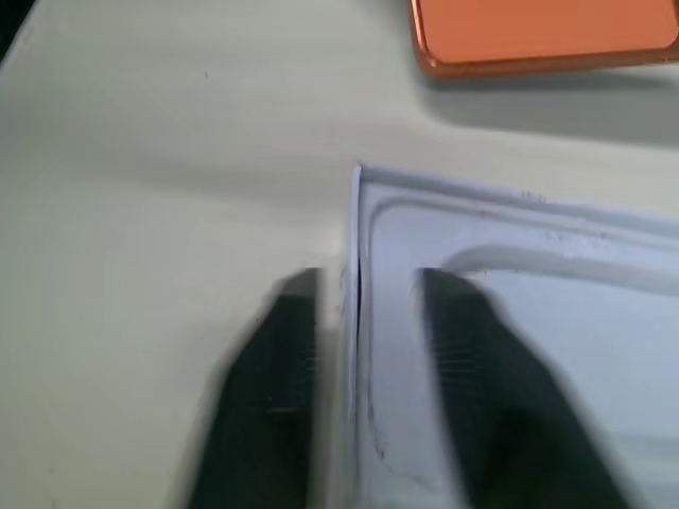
Q: How far from the camera would you say pixel (x=410, y=206) is, in inches? Just the number.
A: 4.9
Q: Estimate the real-world distance between pixel (x=381, y=185) and pixel (x=506, y=258). In inches, please. Just the number.
A: 1.7
Q: Judging by depth only, is pixel (x=266, y=212) nearer to the viewer than pixel (x=410, y=321)?
A: no
Q: Give an estimate of the distance between pixel (x=561, y=285) and pixel (x=649, y=231). In inches, please. Just the number.
A: 1.7
